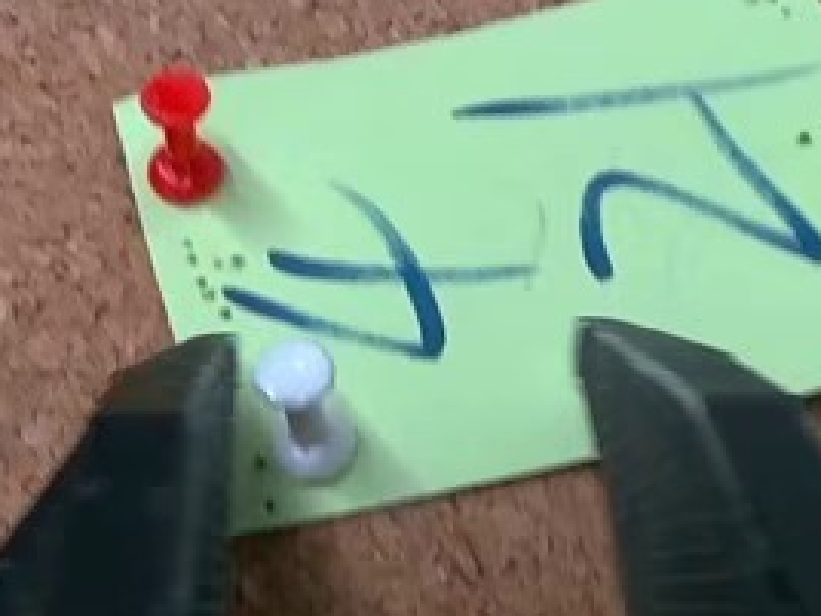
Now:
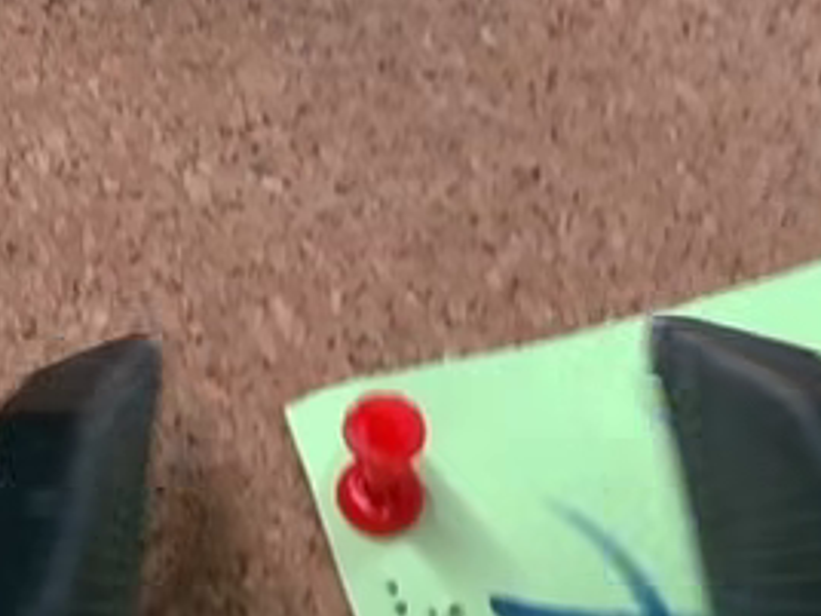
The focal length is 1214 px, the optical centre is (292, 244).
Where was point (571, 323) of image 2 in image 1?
[361, 34]
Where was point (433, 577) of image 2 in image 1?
[227, 236]
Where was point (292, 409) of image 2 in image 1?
[116, 112]
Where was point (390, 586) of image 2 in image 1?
[185, 243]
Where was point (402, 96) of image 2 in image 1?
out of view
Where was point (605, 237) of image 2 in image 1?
out of view
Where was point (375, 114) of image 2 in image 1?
out of view
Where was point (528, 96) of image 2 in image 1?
out of view
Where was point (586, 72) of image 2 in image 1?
out of view
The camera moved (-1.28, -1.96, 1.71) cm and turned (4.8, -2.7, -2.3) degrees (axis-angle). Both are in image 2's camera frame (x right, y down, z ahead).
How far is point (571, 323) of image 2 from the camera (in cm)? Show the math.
In image 1: (361, 34)
Lens distortion: small
Without the rotation = (361, 34) rotated by (-4.8, 2.7, 2.3) degrees = (424, 141)
Shift in y = 141 - 323 = -182 px
Pixels from centre = 141 - 244 = -103 px
Depth = (focal length * move down - pixels from centre * move ahead) / shift = (1214 * (-1.96) - (-103) * 1.71) / (-182) = (-2379.44 - (-176.13)) / (-182) = -2203.31 / (-182) = 12.1 cm
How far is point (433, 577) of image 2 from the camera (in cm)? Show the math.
In image 1: (227, 236)
Lens distortion: small
Without the rotation = (227, 236) rotated by (-4.8, 2.7, 2.3) degrees = (283, 336)
Shift in y = 336 - 577 = -241 px
Pixels from centre = 336 - 244 = 92 px
Depth = (focal length * move down - pixels from centre * move ahead) / shift = (1214 * (-1.96) - 92 * 1.71) / (-241) = (-2379.44 - 157.32) / (-241) = -2536.76 / (-241) = 10.5 cm
